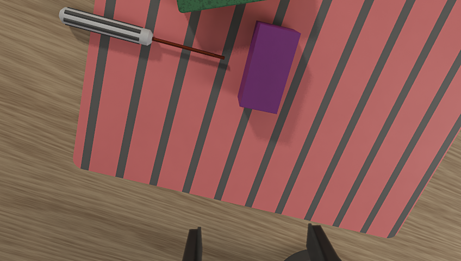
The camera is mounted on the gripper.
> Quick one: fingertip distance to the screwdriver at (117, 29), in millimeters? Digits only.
234
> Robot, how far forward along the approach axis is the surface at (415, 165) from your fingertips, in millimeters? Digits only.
222
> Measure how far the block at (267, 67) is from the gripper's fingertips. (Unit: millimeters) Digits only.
193
